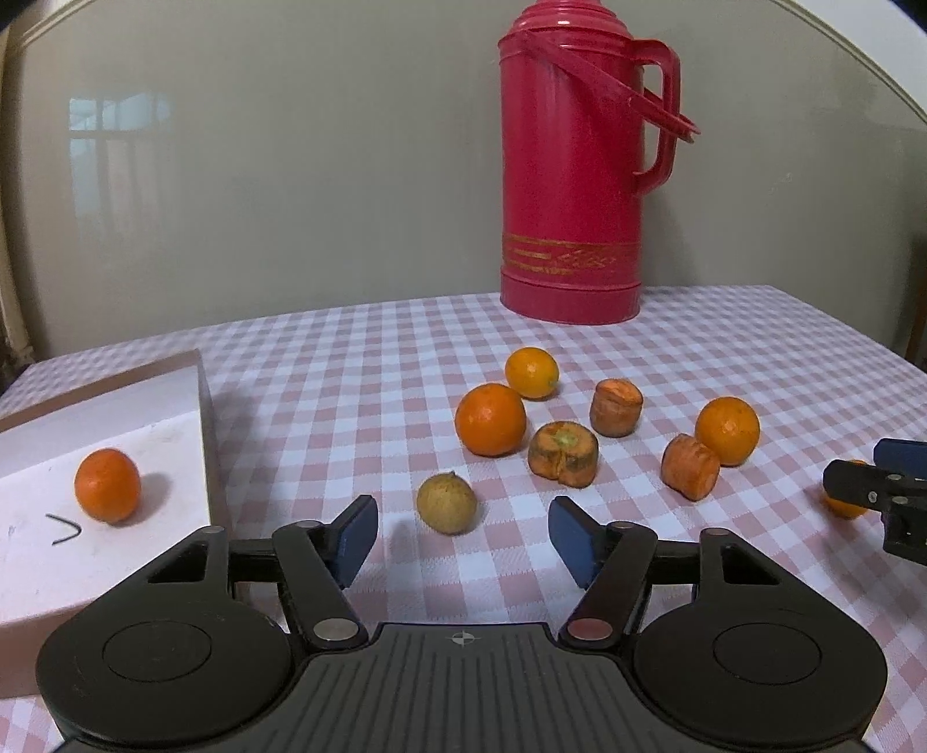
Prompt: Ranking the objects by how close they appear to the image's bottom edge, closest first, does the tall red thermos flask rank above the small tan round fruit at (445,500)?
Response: No.

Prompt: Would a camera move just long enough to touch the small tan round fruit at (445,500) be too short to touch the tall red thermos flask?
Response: Yes.

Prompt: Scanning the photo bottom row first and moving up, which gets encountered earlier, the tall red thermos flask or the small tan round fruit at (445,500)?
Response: The small tan round fruit.

